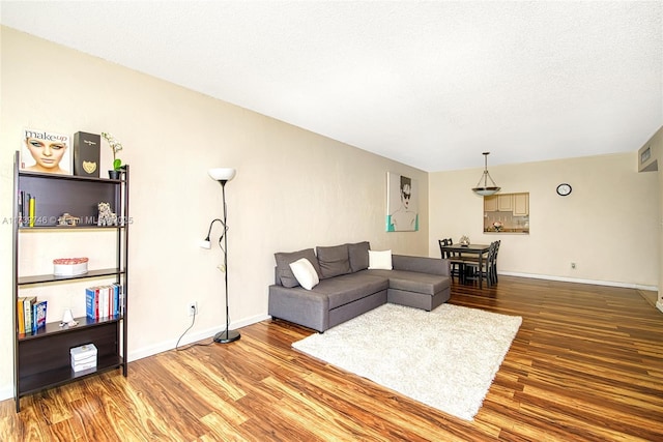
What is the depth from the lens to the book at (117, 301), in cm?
240.2
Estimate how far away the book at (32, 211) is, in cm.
209.2
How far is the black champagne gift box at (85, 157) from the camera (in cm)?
227.3
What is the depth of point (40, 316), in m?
2.11
